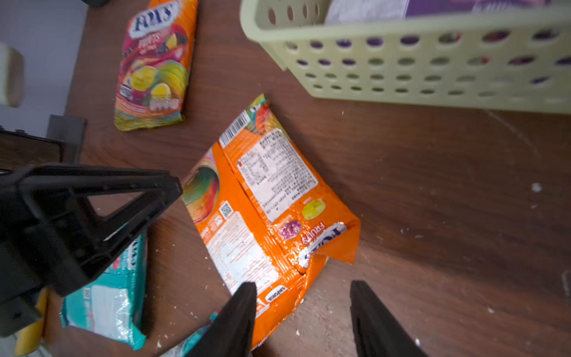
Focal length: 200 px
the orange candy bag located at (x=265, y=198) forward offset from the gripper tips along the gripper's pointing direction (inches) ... 3
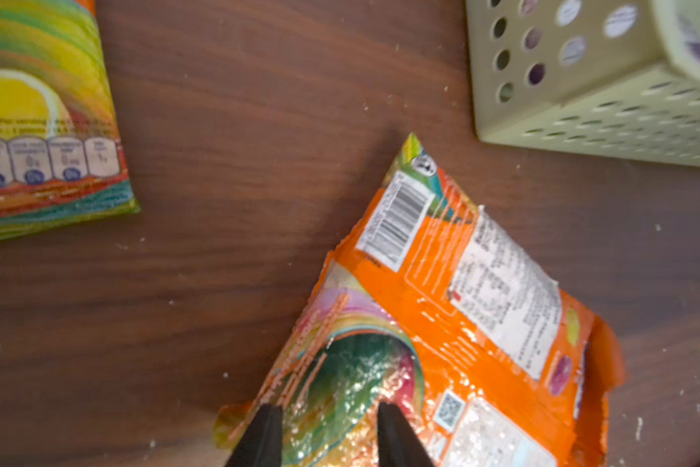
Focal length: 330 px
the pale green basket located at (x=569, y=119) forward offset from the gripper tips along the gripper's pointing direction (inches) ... 3
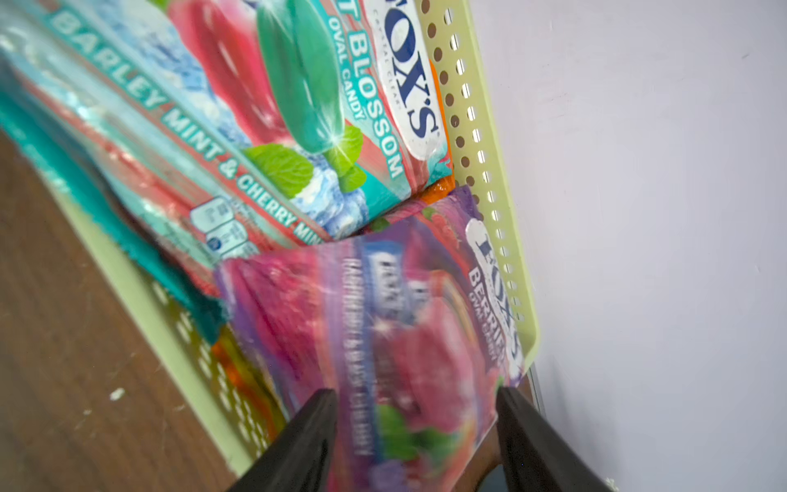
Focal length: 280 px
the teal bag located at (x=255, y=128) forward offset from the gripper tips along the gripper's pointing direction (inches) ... 2
